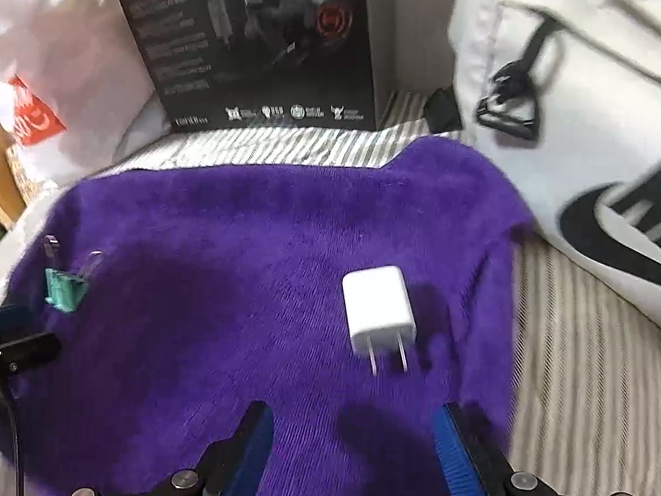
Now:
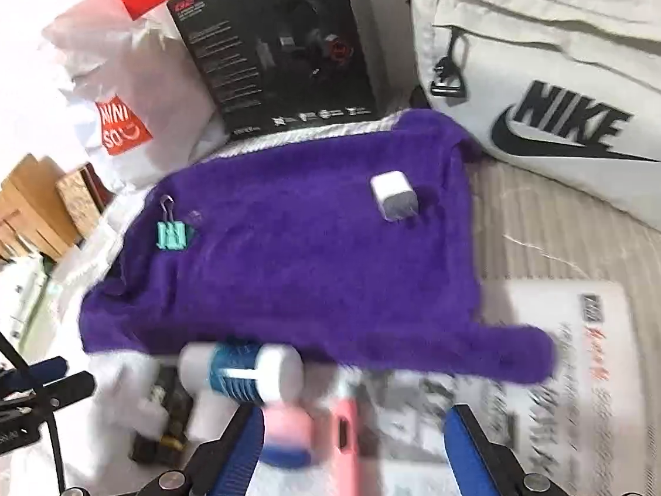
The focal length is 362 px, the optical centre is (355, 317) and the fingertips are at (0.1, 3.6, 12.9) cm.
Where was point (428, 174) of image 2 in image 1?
[442, 268]
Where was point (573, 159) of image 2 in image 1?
out of view
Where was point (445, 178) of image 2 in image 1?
[472, 292]
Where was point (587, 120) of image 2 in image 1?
out of view
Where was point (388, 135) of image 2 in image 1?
[385, 177]
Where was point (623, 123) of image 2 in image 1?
out of view
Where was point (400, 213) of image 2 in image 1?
[381, 347]
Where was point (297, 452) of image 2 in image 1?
out of view
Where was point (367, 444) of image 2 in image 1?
out of view
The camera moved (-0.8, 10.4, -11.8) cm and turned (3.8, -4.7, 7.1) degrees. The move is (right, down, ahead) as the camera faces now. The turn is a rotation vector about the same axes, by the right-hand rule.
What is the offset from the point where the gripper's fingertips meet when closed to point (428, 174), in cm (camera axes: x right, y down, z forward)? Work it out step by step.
In image 1: (442, 268)
Lens distortion: too large to triangulate
Estimated depth ≈ 29.0 cm
Right of the camera ≈ 6.3 cm
Down from the camera ≈ -12.3 cm
Offset = (right, down, depth) - fingertips = (6.3, -12.3, 29.0) - (0.1, 3.6, 12.9) = (6.2, -15.9, 16.1) cm
Would the fingertips close on that exact spot? no
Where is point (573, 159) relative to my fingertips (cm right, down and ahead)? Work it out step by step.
In image 1: out of view, so can't triangulate
Estimated depth ≈ 23.1 cm
Right of the camera ≈ 17.6 cm
Down from the camera ≈ -12.7 cm
Offset = (right, down, depth) - fingertips = (17.6, -12.7, 23.1) - (0.1, 3.6, 12.9) = (17.5, -16.3, 10.2) cm
Would the fingertips close on that exact spot? no
